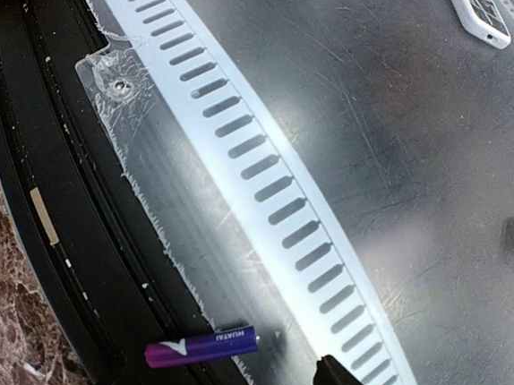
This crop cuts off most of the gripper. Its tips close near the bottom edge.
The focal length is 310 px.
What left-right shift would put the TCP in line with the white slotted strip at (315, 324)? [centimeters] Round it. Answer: 4 centimeters right
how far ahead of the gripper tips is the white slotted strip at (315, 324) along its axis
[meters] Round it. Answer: 0.03 meters
